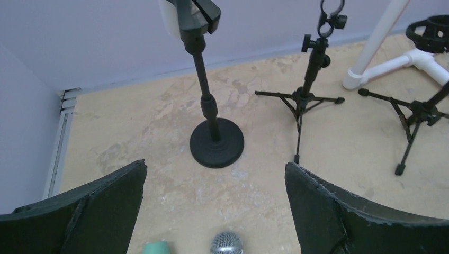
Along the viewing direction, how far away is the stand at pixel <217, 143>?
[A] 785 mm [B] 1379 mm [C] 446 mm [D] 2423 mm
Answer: [C]
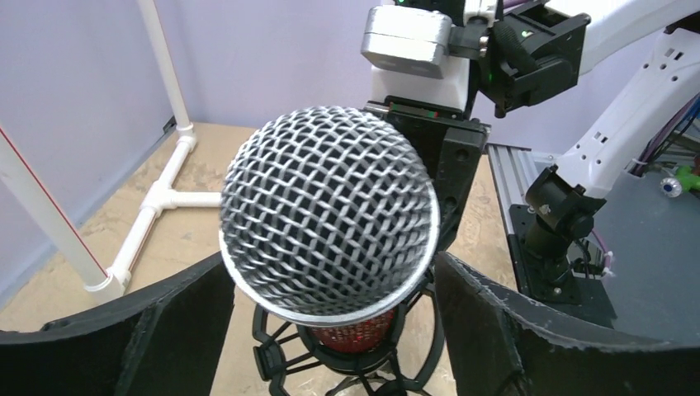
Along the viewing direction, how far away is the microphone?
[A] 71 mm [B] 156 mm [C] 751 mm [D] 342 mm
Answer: [A]
